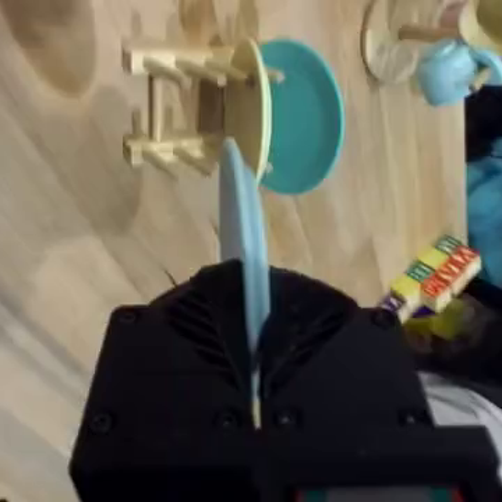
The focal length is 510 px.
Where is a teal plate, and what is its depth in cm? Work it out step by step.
Position in the image: (308, 105)
Endpoints: (302, 43), (302, 193)
Apparent size = 193 - 43 = 150 px
Real size ≈ 10.6 cm
Distance = focal length × real size / apparent size = 510 × 10.6 / 150 = 36.0 cm
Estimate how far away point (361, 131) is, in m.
0.545
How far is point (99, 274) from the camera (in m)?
0.435
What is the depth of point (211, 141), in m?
0.422
